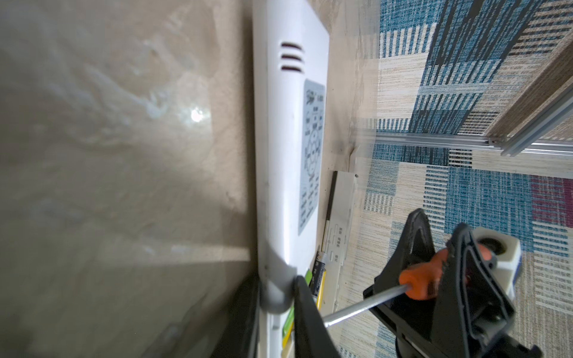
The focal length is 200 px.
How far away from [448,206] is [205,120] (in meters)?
0.847

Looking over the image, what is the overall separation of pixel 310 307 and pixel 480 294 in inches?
6.57

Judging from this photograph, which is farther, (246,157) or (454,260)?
(454,260)

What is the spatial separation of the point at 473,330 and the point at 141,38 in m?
0.221

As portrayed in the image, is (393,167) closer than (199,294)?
No

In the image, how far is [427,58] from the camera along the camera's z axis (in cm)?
48.0

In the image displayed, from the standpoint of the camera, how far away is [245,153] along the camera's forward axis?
79 mm

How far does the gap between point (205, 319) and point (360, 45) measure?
0.993 feet

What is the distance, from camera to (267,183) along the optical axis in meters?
0.071

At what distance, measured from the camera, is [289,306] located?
7.2 centimetres

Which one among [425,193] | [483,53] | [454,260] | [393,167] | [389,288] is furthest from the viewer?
[393,167]

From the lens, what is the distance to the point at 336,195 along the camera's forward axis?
0.214 metres

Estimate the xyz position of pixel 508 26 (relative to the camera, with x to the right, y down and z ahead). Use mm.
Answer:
(451, -261, 385)

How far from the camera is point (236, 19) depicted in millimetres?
65

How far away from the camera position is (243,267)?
8.9 cm

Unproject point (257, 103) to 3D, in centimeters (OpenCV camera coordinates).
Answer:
(-0.6, -2.1, 6.6)

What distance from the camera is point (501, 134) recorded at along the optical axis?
0.623m

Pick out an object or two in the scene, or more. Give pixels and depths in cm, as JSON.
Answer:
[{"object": "yellow battery", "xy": [319, 269], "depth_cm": 19.5}, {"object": "white battery cover", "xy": [339, 217], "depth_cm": 21.1}, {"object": "orange-handled screwdriver", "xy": [421, 274], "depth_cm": 15.0}]
